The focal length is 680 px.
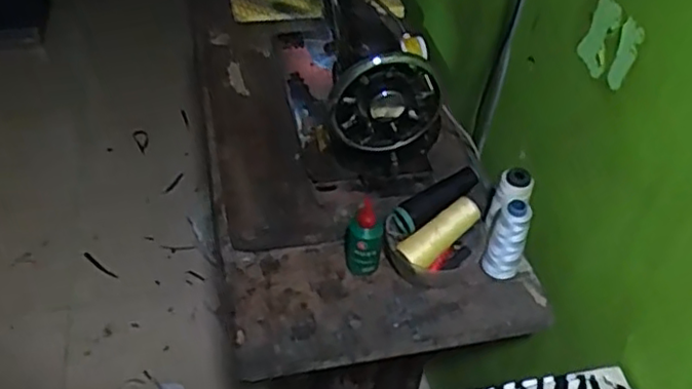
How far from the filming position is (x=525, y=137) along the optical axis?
1.012m

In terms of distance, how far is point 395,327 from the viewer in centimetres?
81.2

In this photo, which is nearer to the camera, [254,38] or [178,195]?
[254,38]

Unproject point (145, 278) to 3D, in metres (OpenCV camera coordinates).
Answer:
(-0.539, 0.227, 1.843)

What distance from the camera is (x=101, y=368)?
1639mm

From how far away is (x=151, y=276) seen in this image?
6.039ft

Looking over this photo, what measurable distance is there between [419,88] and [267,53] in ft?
1.457

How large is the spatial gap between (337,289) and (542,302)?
10.41 inches

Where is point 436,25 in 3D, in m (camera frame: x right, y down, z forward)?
(0.176, -0.327, 1.320)

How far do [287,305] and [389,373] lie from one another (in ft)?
1.860

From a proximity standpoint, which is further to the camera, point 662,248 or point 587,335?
point 587,335

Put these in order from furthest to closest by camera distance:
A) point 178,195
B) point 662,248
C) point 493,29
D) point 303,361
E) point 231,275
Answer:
point 178,195, point 493,29, point 231,275, point 303,361, point 662,248

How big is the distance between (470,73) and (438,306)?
21.59 inches

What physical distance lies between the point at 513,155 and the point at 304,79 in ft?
1.192

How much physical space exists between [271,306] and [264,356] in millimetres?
66

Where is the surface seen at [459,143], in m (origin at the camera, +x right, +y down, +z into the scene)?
(0.169, -0.077, 1.013)

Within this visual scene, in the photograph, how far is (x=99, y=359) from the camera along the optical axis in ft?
5.470

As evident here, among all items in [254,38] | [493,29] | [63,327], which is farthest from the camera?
[63,327]

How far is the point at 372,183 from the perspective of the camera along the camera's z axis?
955 millimetres

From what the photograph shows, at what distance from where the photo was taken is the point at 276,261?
0.868 m

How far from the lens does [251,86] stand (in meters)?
1.139

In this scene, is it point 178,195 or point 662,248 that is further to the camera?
point 178,195

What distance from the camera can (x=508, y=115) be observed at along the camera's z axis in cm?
101.2
